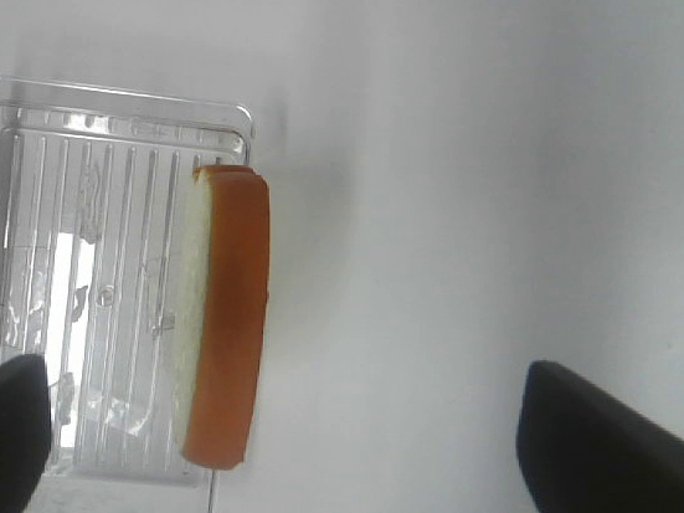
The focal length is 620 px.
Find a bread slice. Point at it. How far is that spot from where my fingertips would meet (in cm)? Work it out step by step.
Where the fingertips would meet: at (292, 403), depth ≈ 12.0 cm
Bread slice: at (225, 227), depth ≈ 18.3 cm
Forward = object depth - fingertip depth = 18.3 - 12.0 = 6.3 cm
Right of the fingertips ≈ -2.0 cm
Down from the fingertips ≈ -3.6 cm
Straight-line distance = √(forward² + right² + down²) = √(6.3² + (-2.0)² + (-3.6)²) = 7.5 cm
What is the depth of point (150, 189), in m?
0.312
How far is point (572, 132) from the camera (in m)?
0.321
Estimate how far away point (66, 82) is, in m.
0.307
